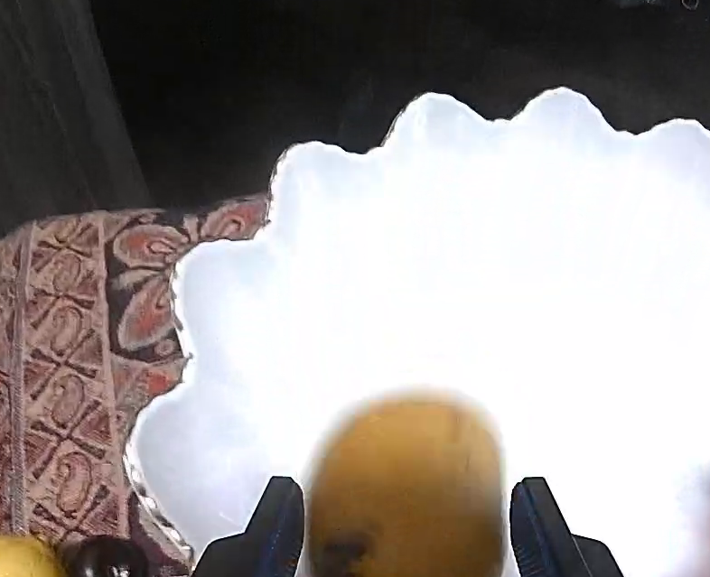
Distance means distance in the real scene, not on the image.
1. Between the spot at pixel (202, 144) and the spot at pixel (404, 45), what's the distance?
roughly 0.217 m
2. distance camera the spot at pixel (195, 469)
roughly 0.142 m
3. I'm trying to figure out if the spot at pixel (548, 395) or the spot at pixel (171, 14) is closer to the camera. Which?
the spot at pixel (548, 395)
